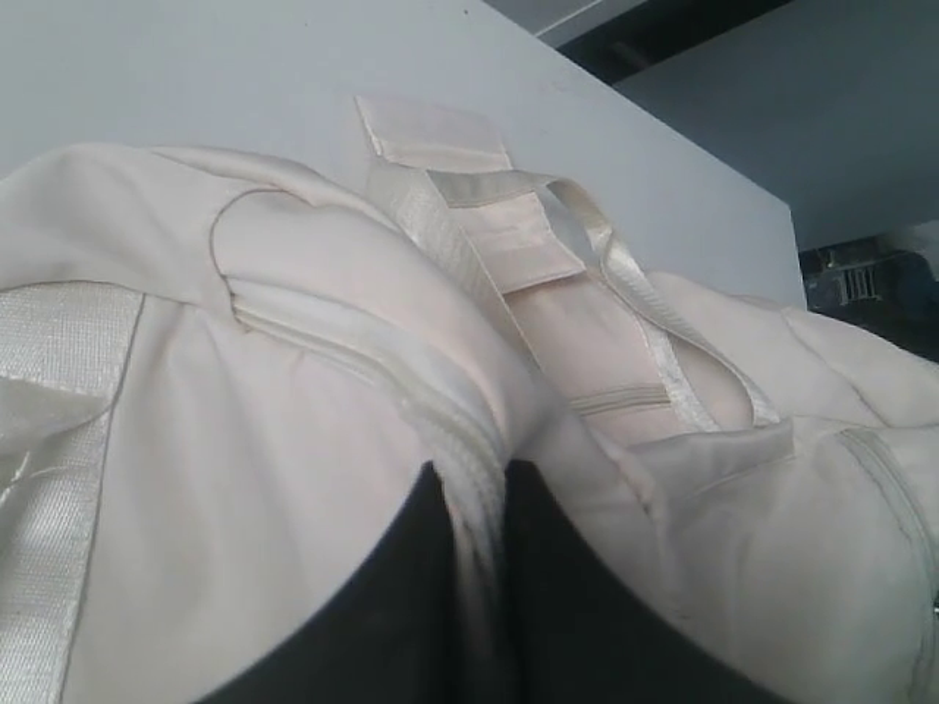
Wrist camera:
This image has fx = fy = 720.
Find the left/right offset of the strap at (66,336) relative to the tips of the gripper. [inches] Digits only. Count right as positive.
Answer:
-4.8
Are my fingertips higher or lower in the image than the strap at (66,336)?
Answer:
Lower.
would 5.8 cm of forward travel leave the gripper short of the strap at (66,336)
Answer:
Yes.
